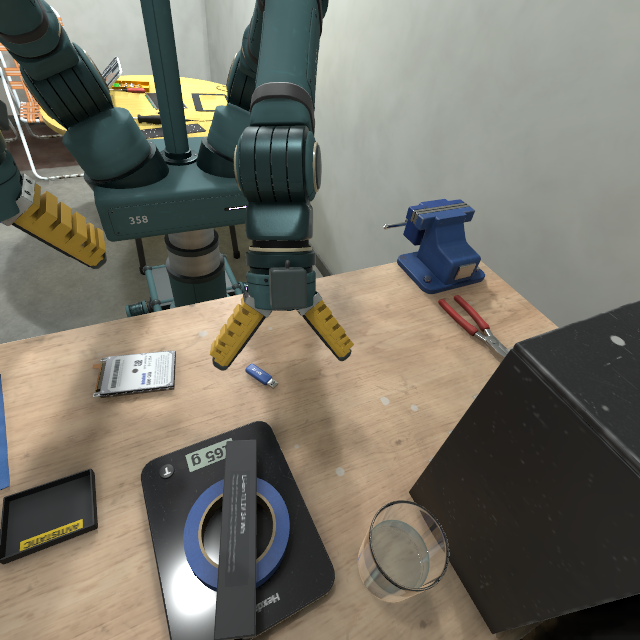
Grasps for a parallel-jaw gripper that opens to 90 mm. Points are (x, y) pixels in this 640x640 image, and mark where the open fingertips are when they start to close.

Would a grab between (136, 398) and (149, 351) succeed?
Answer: Yes

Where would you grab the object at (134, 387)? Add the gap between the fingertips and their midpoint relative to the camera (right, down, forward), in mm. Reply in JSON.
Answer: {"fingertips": [[130, 400], [136, 352]], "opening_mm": 90, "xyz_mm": [-284, 84, 578]}

